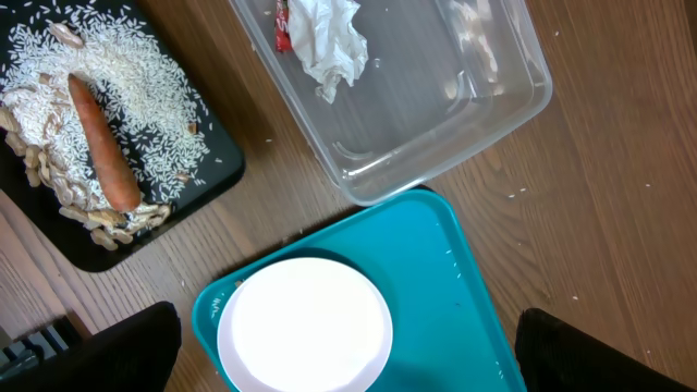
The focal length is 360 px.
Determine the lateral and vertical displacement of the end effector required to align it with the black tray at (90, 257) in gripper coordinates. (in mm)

left: 249 millimeters / down: 128 millimeters

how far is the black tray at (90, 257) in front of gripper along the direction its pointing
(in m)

0.205 meters

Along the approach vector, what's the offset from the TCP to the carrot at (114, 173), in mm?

218 millimeters

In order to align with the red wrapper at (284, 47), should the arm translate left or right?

left

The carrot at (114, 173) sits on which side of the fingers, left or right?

left

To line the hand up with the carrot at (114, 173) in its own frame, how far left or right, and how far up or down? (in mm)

left: 209 millimeters / down: 46 millimeters

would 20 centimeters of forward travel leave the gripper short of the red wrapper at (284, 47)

yes

